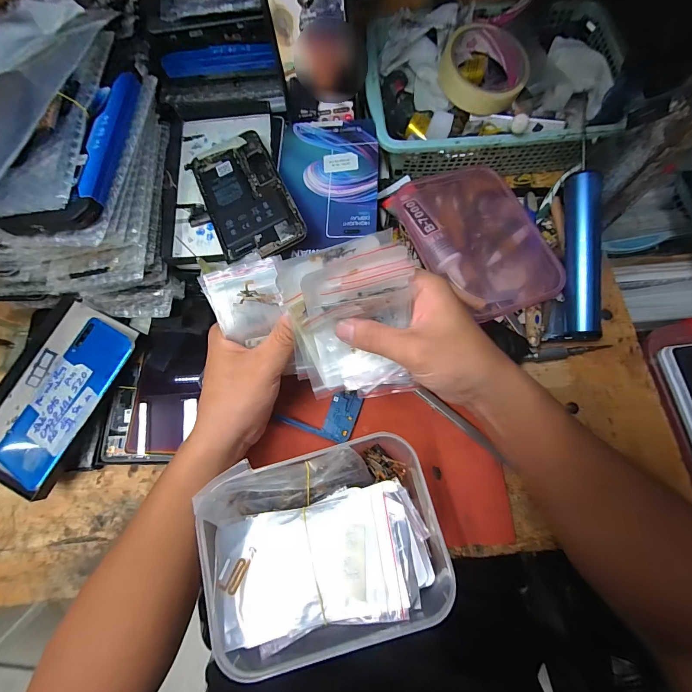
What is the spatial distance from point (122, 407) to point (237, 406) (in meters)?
0.16

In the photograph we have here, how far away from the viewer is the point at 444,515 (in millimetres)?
304

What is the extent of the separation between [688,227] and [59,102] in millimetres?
738

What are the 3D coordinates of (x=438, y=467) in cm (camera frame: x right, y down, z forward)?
(8.7, 11.3, 31.4)

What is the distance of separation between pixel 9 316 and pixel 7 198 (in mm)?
215

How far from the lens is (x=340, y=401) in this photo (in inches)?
13.15

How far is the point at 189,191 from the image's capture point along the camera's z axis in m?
0.35

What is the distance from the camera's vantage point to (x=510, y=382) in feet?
0.78

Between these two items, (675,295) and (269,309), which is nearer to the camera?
(269,309)

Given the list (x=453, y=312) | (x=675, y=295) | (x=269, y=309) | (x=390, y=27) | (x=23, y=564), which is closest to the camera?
(x=453, y=312)

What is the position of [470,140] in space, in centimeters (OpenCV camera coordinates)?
(12.2, -20.1, 33.1)

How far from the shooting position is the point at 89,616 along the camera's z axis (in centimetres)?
24.1

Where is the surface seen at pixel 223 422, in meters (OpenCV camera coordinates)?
(-0.089, 0.056, 0.249)

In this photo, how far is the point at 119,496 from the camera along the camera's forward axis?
32.6 cm

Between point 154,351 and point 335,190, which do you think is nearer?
point 335,190

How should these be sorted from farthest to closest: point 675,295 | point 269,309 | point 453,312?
point 675,295, point 269,309, point 453,312

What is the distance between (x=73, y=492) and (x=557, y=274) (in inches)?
20.50

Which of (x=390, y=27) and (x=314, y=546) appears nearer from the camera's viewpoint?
(x=314, y=546)

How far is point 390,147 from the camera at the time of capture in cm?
33.8

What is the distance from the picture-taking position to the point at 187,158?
0.36 m

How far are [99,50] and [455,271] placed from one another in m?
0.36

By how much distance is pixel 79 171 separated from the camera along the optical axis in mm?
253

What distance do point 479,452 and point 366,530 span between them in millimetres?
127
